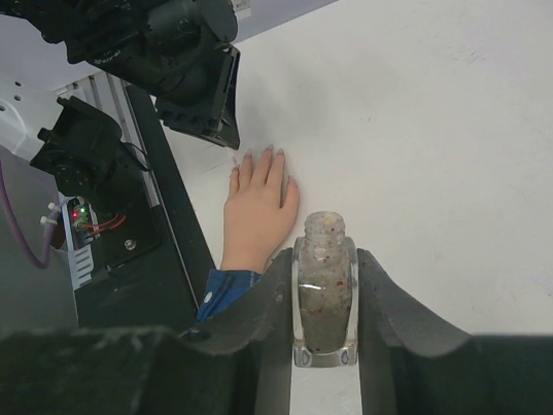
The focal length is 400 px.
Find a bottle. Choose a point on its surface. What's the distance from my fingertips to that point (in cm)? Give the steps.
Where the fingertips would meet: pixel (327, 260), depth ≈ 14.9 cm
Bottle: pixel (325, 284), depth ≈ 11.7 cm
Ahead = object depth - fingertip depth = 11.7 - 14.9 = -3.2 cm
Right of the fingertips ≈ 0.0 cm
Down from the fingertips ≈ 0.3 cm
Straight-line distance = √(ahead² + right² + down²) = √((-3.2)² + 0.0² + 0.3²) = 3.2 cm
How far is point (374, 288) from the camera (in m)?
0.104
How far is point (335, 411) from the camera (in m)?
0.381
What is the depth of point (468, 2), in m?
0.693
